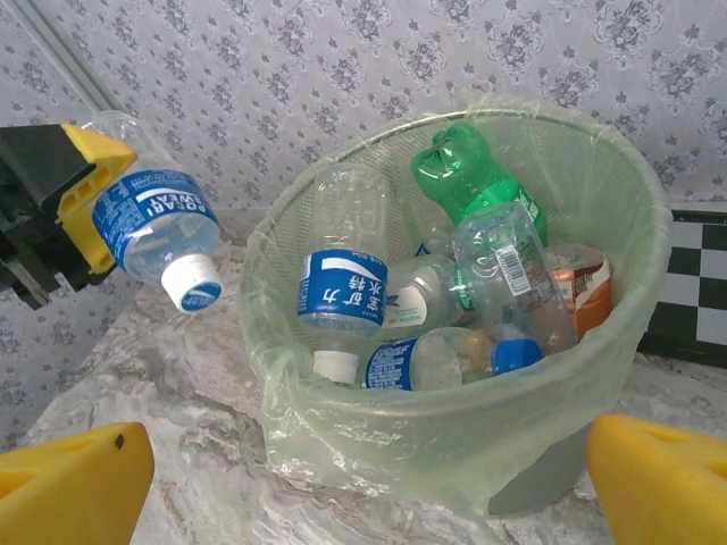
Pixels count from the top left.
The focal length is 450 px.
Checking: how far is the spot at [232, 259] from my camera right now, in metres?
0.82 metres
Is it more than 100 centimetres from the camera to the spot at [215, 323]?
No
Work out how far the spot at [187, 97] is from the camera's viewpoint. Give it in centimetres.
76 centimetres
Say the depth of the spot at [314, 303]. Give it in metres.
0.30 metres
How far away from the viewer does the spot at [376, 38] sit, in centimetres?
57 centimetres
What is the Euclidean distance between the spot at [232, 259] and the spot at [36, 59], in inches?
18 inches
